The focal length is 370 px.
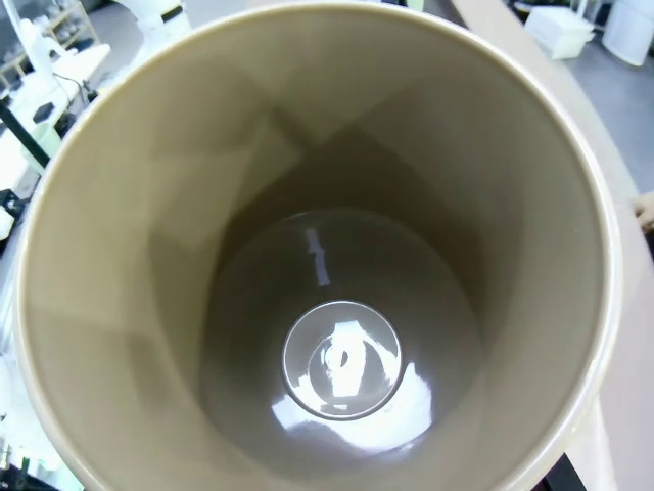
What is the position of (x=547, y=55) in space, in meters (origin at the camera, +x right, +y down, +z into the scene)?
(1.423, -1.315, 1.918)

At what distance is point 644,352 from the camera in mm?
262

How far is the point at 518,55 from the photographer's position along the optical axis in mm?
505

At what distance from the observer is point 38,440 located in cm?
32.8

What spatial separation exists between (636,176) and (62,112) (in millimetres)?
2329

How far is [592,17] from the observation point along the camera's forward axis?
2.08 metres

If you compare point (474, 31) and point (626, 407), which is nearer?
point (626, 407)

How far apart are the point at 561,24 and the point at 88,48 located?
3.70m

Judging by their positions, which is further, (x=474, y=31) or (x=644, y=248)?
(x=474, y=31)

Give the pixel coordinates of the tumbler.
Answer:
(318,257)

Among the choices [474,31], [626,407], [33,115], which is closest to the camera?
[626,407]

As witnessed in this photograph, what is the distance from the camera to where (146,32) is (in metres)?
0.66

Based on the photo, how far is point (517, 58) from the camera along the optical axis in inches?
19.68

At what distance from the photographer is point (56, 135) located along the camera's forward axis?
54.8 cm

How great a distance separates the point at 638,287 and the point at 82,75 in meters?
1.30

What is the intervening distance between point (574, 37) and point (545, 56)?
6.783ft

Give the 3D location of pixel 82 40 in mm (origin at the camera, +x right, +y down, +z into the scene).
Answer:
(-2235, -1912, 2374)

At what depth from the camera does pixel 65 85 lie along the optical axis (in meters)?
0.79
